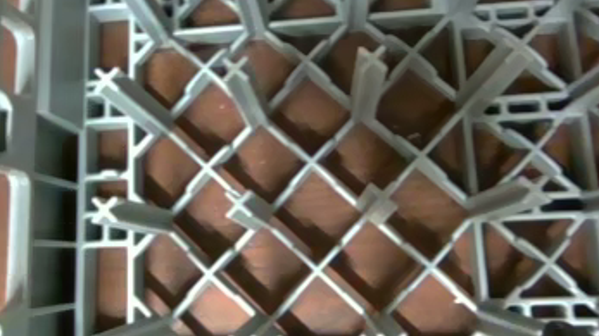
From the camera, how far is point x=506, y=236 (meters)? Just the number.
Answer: 0.281
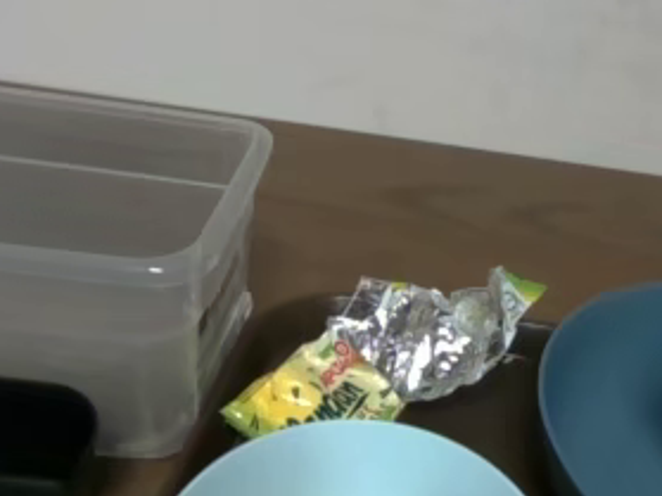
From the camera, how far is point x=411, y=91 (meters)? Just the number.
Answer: 0.602
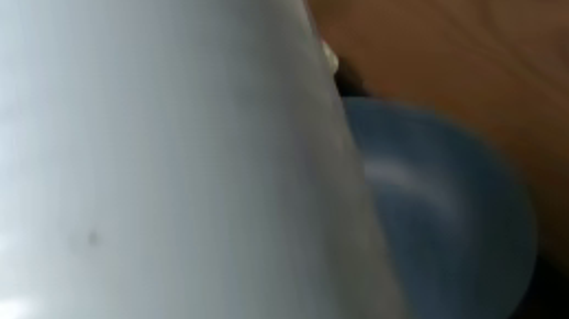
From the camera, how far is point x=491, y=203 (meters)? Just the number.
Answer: 0.414
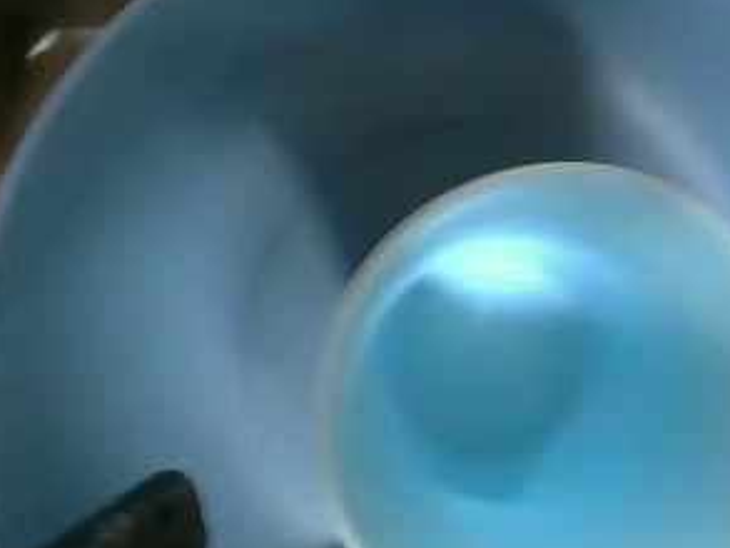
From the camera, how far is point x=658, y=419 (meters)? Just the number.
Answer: 0.155
